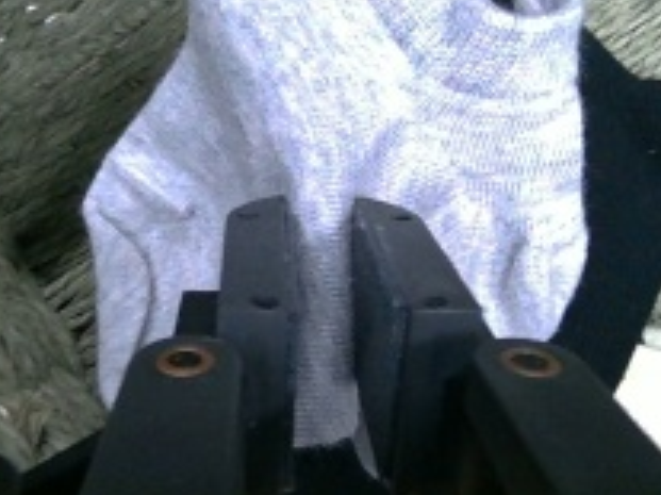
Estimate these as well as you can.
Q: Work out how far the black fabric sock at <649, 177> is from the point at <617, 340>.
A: 4.1 centimetres
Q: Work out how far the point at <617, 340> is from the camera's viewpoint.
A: 17.9 centimetres
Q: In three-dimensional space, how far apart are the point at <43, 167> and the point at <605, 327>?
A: 15.2 centimetres
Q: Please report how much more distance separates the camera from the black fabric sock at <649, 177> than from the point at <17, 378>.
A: 4.9 centimetres
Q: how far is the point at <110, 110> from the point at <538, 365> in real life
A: 14.4 centimetres
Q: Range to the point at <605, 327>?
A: 17.8 centimetres
